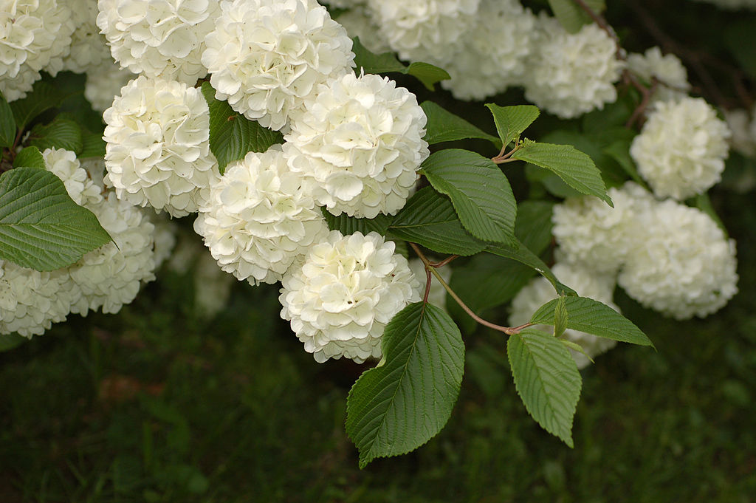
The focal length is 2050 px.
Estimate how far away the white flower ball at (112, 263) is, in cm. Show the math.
Edge pixels: (128, 204), (82, 314)
True size ~ 5.9 cm
Size in pixels = sqrt((128 - 82)**2 + (314 - 204)**2) = 119 px
Depth = focal length * true size / size in pixels = 2050 * 5.9 / 119 = 101.6 cm
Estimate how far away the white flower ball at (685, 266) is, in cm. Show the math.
Edge pixels: (630, 251), (733, 296)
True size ~ 6.3 cm
Size in pixels = sqrt((733 - 630)**2 + (296 - 251)**2) = 112 px
Depth = focal length * true size / size in pixels = 2050 * 6.3 / 112 = 115.3 cm
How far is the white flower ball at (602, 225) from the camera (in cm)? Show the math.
Edge pixels: (553, 208), (651, 207)
True size ~ 5.5 cm
Size in pixels = sqrt((651 - 553)**2 + (208 - 207)**2) = 98 px
Depth = focal length * true size / size in pixels = 2050 * 5.5 / 98 = 115.1 cm
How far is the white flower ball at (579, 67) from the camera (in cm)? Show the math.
Edge pixels: (556, 20), (556, 116)
True size ~ 5.5 cm
Size in pixels = 116 - 20 = 96 px
Depth = focal length * true size / size in pixels = 2050 * 5.5 / 96 = 117.4 cm
